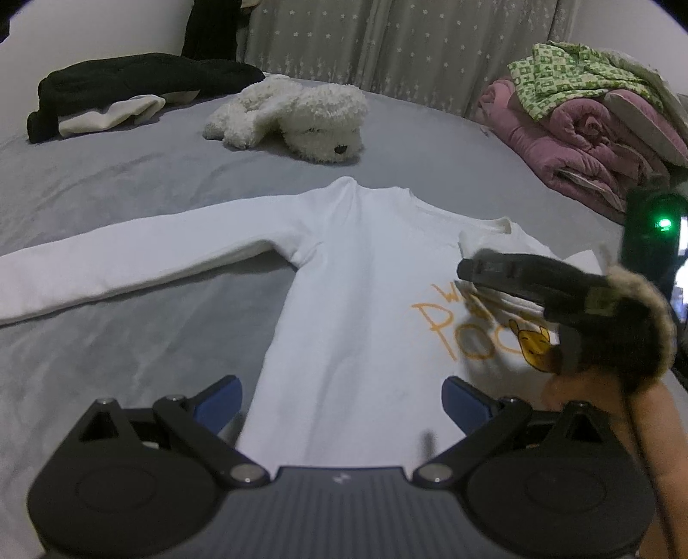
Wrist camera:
true distance point (x=327, y=317) to point (x=231, y=234)	10.7 centimeters
point (x=231, y=234) depth from viewpoint	23.9 centimeters
farther of point (x=108, y=370) and point (x=136, y=65)	point (x=136, y=65)
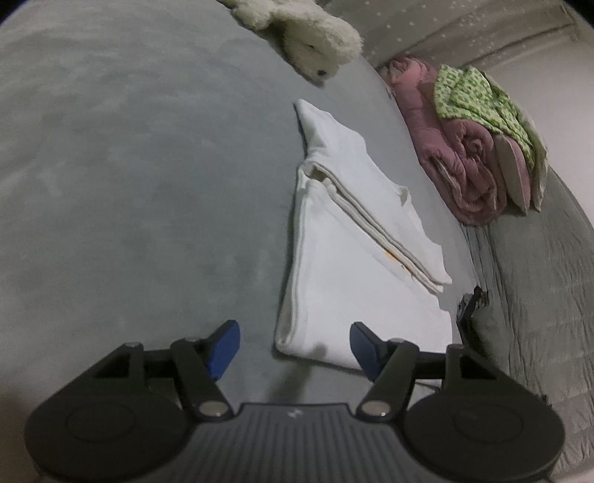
true distance point (x=288, y=394) to point (x=377, y=235)	20.7 centimeters
point (x=194, y=259) depth from viewpoint	13.6 centimeters
farther of point (x=220, y=95) and point (x=288, y=394)	point (x=220, y=95)
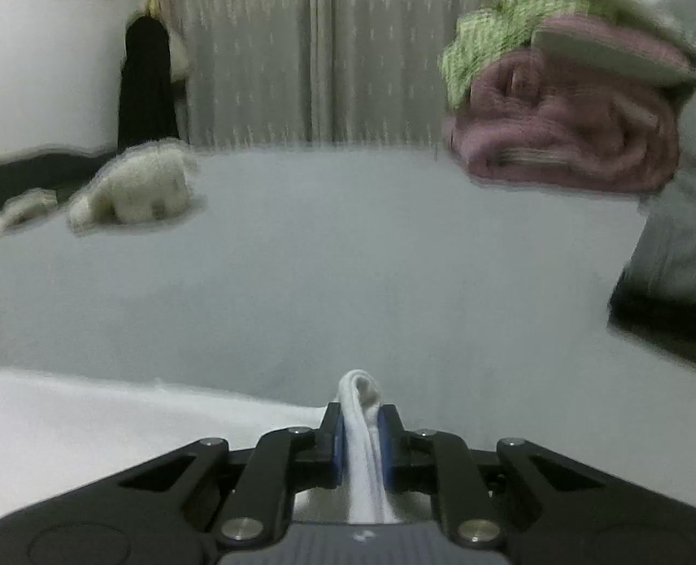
true distance point (x=80, y=468) to point (x=681, y=215)	39.0 centimeters
point (x=396, y=391) depth from viewpoint	19.4 centimeters
farther of point (x=292, y=97) and point (x=681, y=215)	point (x=292, y=97)
